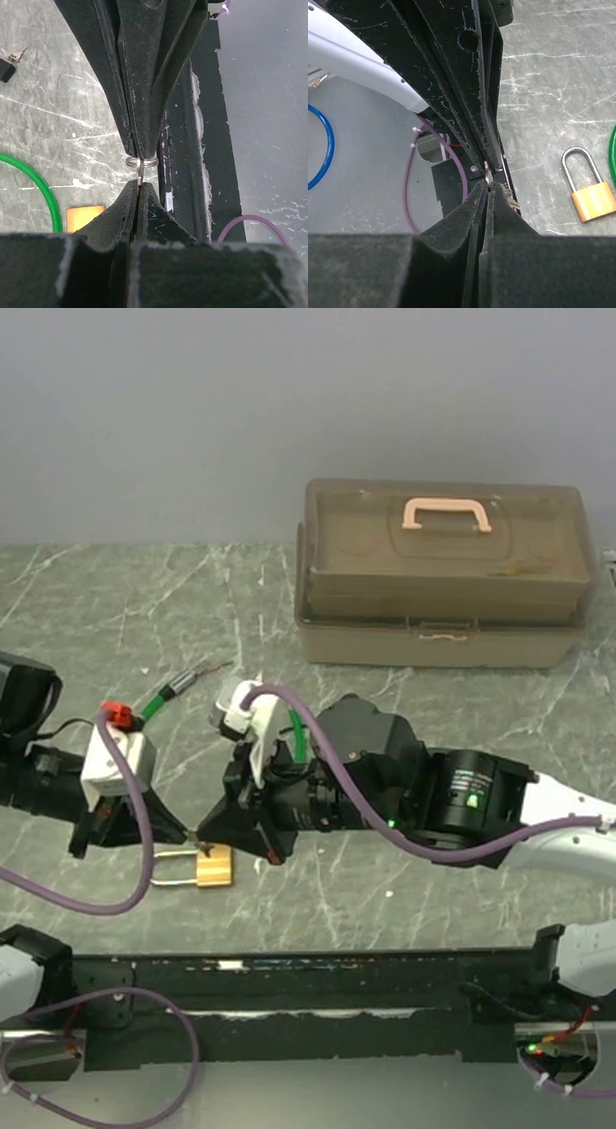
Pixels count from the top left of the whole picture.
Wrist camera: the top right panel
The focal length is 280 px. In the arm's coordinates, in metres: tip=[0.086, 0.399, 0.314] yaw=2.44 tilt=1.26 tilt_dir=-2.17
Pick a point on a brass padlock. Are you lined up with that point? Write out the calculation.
Brass padlock: at (593, 201)
Going straight down, the gripper lands at: (553, 235)
Error right in the image ≈ 0.063 m
Error up in the image ≈ 0.044 m
Image right, in the arm's axes = (cos(yaw), sin(yaw)) = (cos(2.44), sin(2.44)) = (-0.764, 0.645)
Image up, in the arm's axes = (-sin(yaw), cos(yaw)) = (-0.645, -0.764)
Move = error right × image right + error up × image up = 0.063 × (-0.764, 0.645) + 0.044 × (-0.645, -0.764) = (-0.077, 0.007) m
New position = tip + move = (0.086, 0.399) + (-0.077, 0.007) = (0.009, 0.406) m
Length of the move = √((-0.077)² + 0.007²) = 0.077 m
Lined up (within 0.02 m)? 0.077 ≥ 0.02, so no
